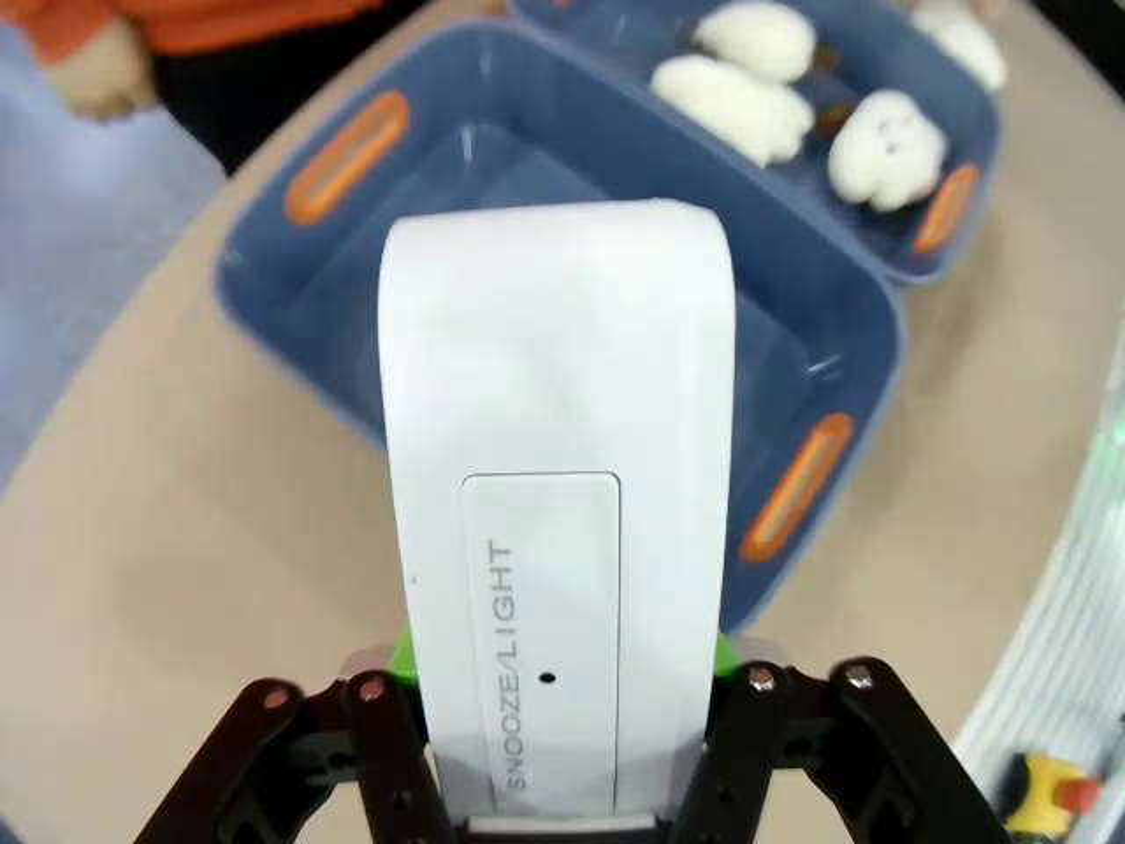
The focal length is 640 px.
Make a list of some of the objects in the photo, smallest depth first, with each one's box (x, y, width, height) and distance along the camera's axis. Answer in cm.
white plush toy: [694, 0, 122, 83], 32.3 cm
white plush toy: [828, 90, 119, 123], 32.7 cm
white plush toy: [650, 55, 164, 112], 33.1 cm
blue plastic bin: [510, 0, 490, 285], 34.0 cm
blue plastic bin: [218, 21, 686, 608], 34.6 cm
white plush toy: [912, 0, 95, 91], 38.9 cm

